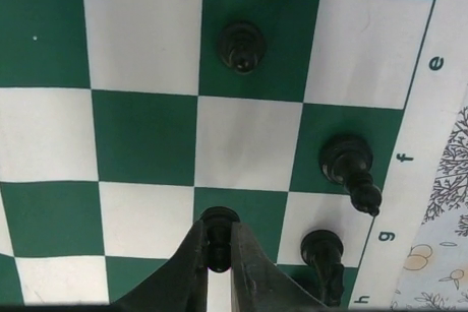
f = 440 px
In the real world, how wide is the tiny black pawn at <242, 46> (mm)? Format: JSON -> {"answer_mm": 15}
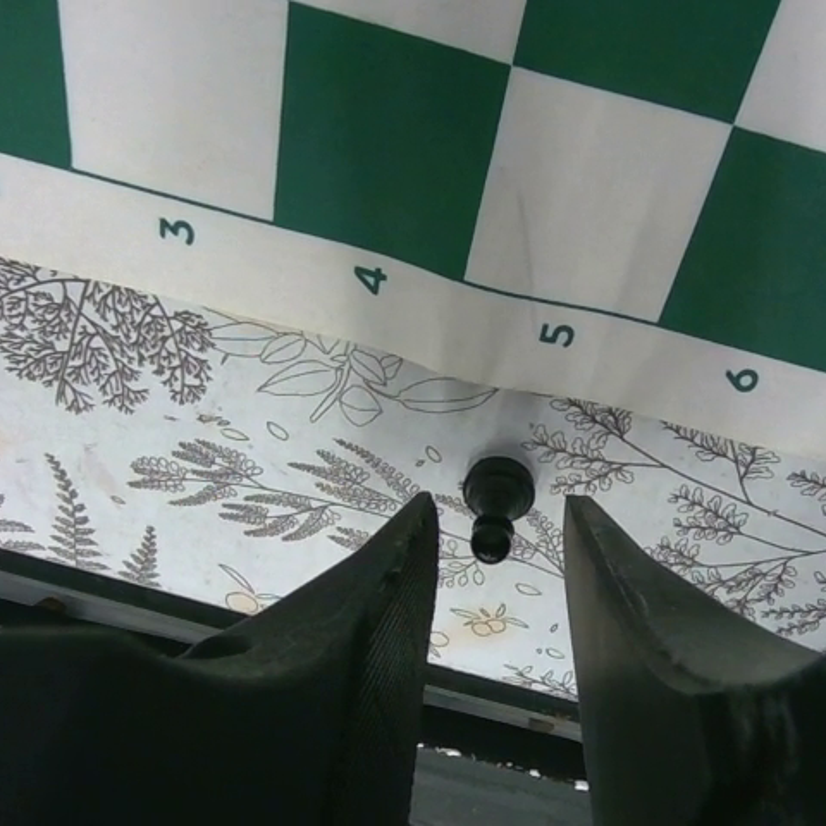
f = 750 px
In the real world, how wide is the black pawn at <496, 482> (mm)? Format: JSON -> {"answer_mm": 12}
